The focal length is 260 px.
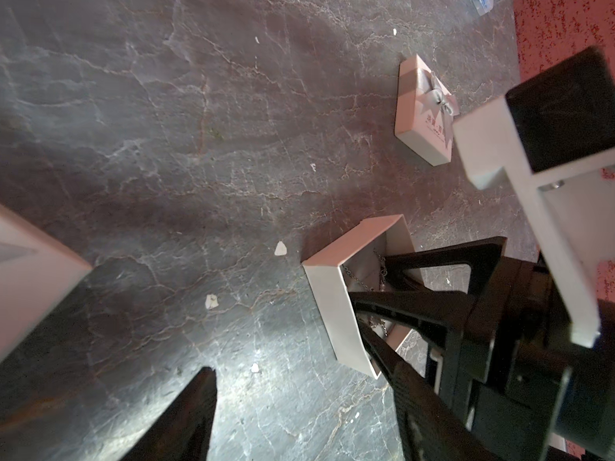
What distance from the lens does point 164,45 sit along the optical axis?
12.9 cm

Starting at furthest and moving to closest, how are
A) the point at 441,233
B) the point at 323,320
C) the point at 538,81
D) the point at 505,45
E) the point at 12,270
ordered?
the point at 505,45 > the point at 441,233 > the point at 323,320 > the point at 538,81 > the point at 12,270

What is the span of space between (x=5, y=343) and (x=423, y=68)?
312mm

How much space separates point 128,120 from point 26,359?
9.4 centimetres

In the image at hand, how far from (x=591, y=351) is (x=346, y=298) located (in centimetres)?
9.9

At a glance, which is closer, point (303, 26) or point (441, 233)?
point (303, 26)

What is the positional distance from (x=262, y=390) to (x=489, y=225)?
14.94 inches

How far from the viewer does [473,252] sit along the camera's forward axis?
166mm

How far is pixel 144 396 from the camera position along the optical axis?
115 millimetres

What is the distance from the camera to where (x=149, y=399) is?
0.382 ft

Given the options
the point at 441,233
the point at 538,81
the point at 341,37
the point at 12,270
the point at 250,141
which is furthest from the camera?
the point at 441,233

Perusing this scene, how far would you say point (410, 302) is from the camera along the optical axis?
0.423ft

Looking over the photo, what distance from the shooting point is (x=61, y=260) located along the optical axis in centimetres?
7.6

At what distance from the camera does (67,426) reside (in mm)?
100

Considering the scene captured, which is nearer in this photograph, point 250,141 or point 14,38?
point 14,38

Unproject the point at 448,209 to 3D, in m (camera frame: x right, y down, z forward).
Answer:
(0.161, -0.022, 0.306)

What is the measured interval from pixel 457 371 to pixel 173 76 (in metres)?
0.18

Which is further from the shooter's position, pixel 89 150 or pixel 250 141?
pixel 250 141

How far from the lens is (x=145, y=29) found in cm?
12.4

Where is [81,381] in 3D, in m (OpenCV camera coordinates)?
(-0.088, 0.055, 0.103)

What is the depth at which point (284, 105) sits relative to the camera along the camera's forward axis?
17.2 cm

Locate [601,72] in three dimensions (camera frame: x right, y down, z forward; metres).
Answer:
(0.092, -0.046, 0.083)

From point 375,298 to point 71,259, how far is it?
5.01 inches
